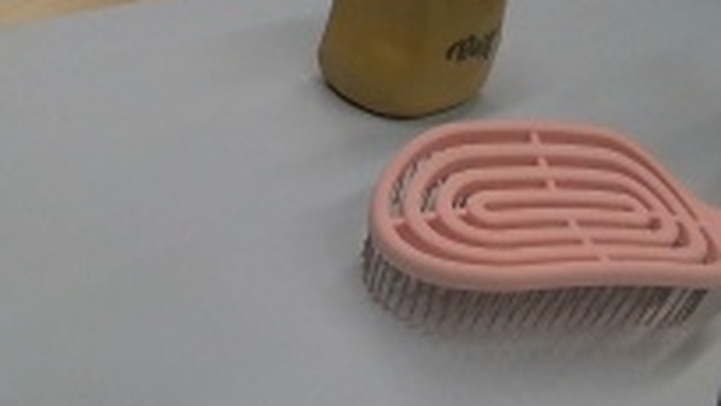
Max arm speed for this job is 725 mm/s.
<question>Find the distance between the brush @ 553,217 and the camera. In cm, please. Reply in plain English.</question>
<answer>It's roughly 24.3 centimetres from the lens.</answer>
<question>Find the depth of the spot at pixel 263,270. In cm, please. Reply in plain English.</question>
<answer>25.4 centimetres.</answer>
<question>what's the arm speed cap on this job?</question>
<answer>725 mm/s</answer>
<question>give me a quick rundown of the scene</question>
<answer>A pink hairbrush with looping slots in its back lies bristles-down on a pale grey surface. Behind it stands a yellowish-brown object with dark markings, cut off by the top of the frame. The left side of the surface is mostly empty.</answer>
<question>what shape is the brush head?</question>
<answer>A rounded oval</answer>
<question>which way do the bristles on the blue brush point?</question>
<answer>Down, but the brush is pink, not blue</answer>
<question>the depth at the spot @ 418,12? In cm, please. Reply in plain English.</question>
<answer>Maybe 33.5 centimetres.</answer>
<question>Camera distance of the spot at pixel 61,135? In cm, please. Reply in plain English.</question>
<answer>30.5 centimetres from the camera.</answer>
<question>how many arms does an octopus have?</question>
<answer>An octopus has eight arms.</answer>
